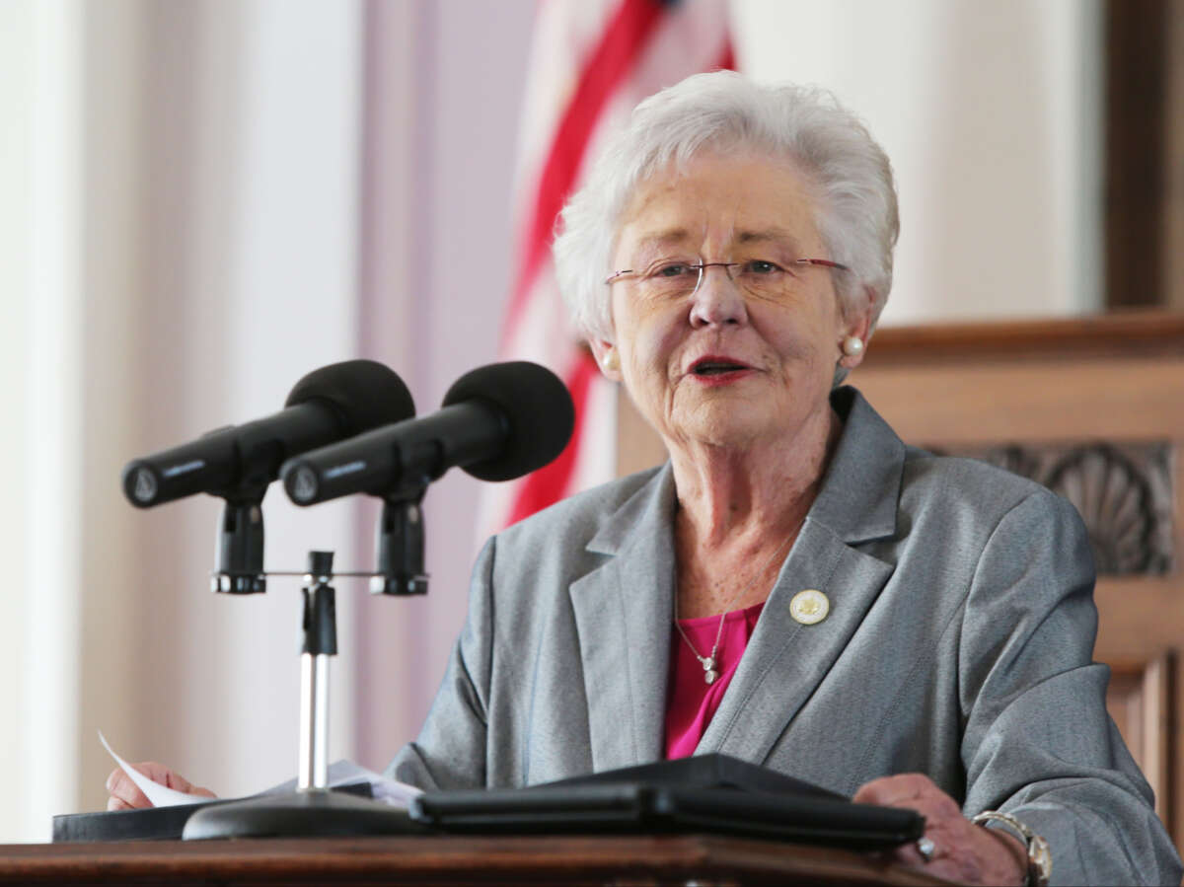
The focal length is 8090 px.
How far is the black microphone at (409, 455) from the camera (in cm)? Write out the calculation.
Edge pixels: (298, 505), (558, 377)
Actual size parallel to the image plane ≈ 17.4 cm
Size in the image = √((558 - 298)² + (505 - 377)²) = 290 px
Distance = focal length × actual size / size in the image = 8090 × 17.4 / 290 = 485.4 cm
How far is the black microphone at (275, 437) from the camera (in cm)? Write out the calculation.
Edge pixels: (139, 508), (402, 380)
Actual size parallel to the image plane ≈ 17.6 cm
Size in the image = √((402 - 139)² + (508 - 380)²) = 292 px
Distance = focal length × actual size / size in the image = 8090 × 17.6 / 292 = 487.6 cm
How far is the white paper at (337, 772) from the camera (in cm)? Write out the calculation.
Edge pixels: (108, 753), (421, 792)
Actual size parallel to the image plane ≈ 19.3 cm
Size in the image = √((421 - 108)² + (792 - 753)²) = 315 px
Distance = focal length × actual size / size in the image = 8090 × 19.3 / 315 = 495.7 cm
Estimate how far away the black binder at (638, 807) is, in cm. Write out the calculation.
Edge pixels: (418, 797), (923, 816)
Actual size parallel to the image plane ≈ 29.5 cm
Size in the image = √((923 - 418)² + (816 - 797)²) = 505 px
Distance = focal length × actual size / size in the image = 8090 × 29.5 / 505 = 472.6 cm
